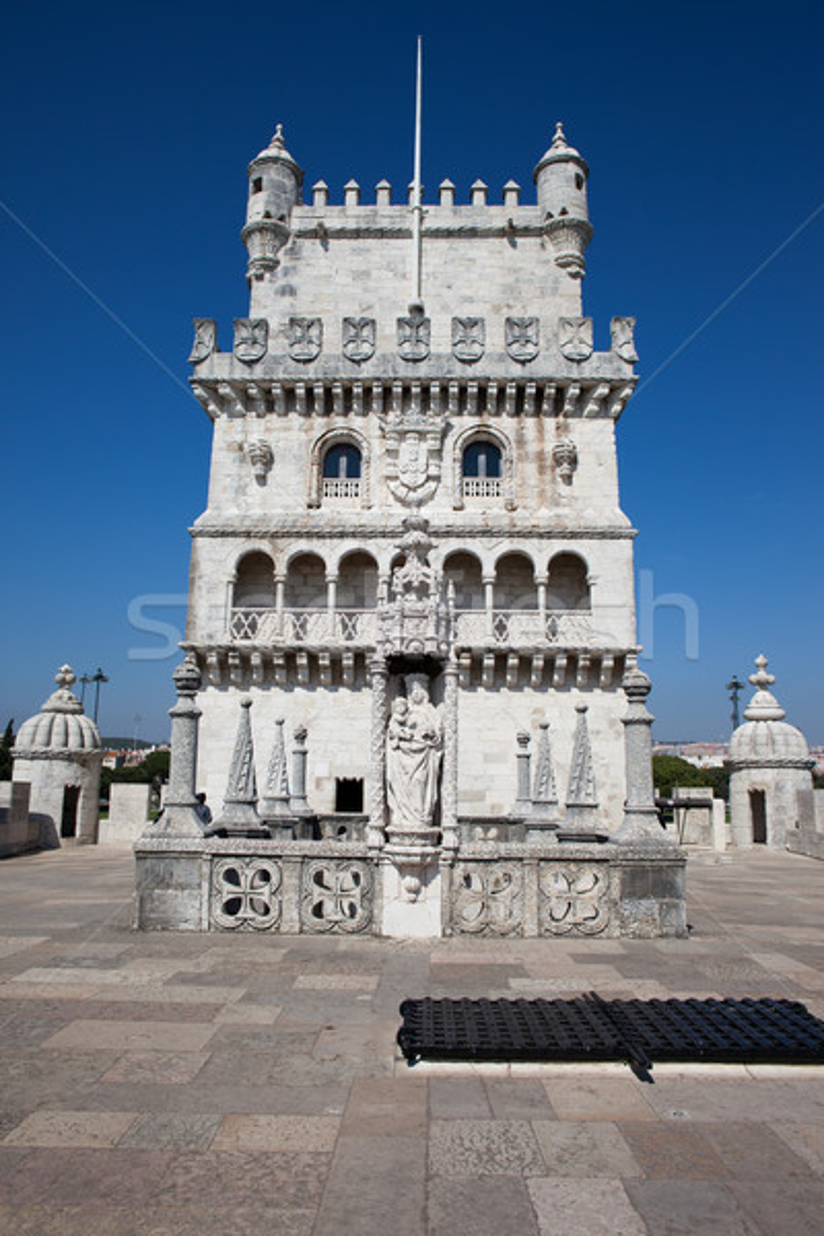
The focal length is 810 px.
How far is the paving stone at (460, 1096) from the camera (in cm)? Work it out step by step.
Endpoints: (428, 1099), (488, 1099)
Real size ≈ 35.7 cm
Apparent size = 488 - 428 = 60 px
Distance = focal length · real size / apparent size = 810 · 35.7 / 60 = 482.0 cm
